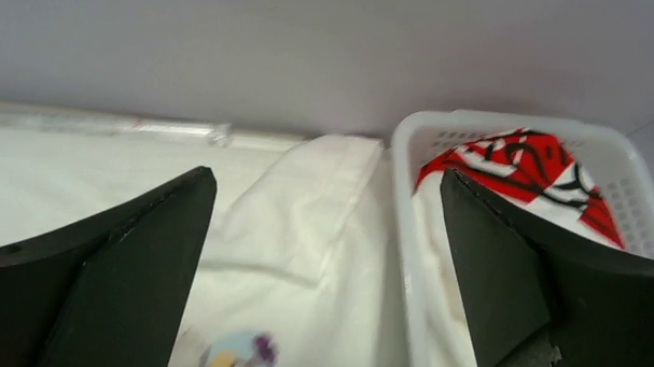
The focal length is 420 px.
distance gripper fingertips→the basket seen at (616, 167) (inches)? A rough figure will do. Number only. 15
